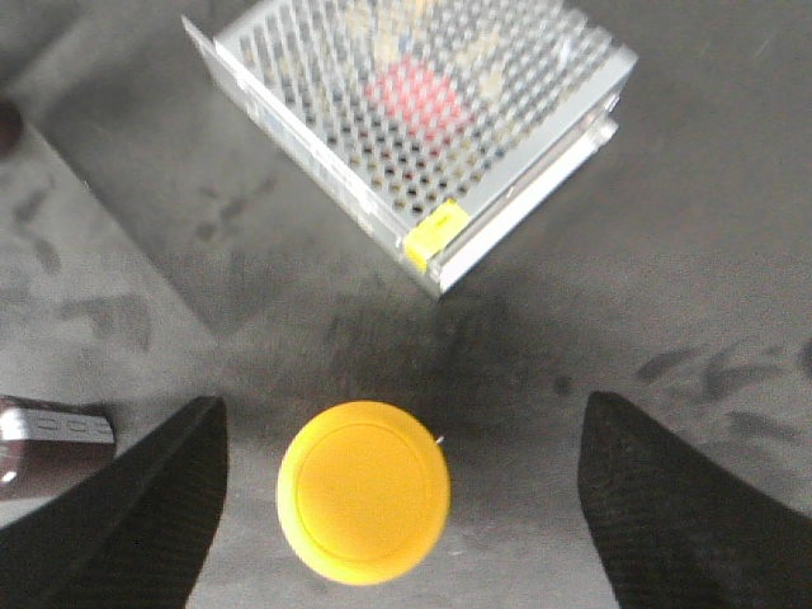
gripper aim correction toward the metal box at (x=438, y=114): Right 1.2 cm, up 4.8 cm
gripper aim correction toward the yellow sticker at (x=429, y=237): Right 0.8 cm, up 1.3 cm
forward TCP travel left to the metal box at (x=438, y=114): 11.7 cm
